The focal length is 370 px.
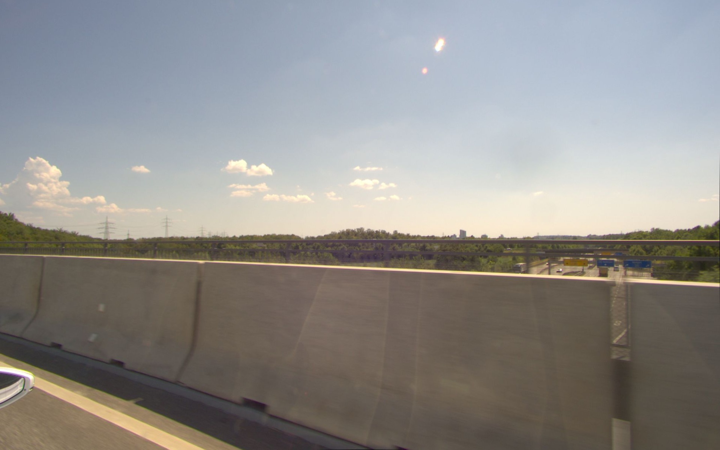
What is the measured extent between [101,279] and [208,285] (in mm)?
2003

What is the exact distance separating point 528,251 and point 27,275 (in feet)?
24.2

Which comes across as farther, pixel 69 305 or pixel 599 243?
pixel 69 305

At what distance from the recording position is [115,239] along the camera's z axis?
384 inches

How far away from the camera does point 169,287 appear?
394 cm

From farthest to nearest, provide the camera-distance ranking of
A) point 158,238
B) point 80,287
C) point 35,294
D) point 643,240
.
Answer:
point 158,238
point 35,294
point 80,287
point 643,240

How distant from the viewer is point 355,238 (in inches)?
245

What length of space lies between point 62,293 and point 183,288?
103 inches

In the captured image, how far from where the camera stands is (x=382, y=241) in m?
5.96

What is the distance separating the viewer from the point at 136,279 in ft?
14.0

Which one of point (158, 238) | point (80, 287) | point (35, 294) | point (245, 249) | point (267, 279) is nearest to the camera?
point (267, 279)

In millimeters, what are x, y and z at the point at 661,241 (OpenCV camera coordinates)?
(3397, 101, 4151)

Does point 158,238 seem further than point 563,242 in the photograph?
Yes

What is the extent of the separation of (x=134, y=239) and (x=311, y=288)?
47.4m

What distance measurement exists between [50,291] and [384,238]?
4930 millimetres

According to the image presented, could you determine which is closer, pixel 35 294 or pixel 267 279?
pixel 267 279

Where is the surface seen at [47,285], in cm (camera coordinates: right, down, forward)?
(-454, 75, 533)

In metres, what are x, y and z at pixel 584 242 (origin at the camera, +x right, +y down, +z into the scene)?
(2.77, 0.13, 4.56)

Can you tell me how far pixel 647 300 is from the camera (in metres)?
4.18

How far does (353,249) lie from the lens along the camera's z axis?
6312mm

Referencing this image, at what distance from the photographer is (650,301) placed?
414cm

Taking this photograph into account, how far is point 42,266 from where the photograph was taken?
18.0ft

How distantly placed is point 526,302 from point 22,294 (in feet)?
219
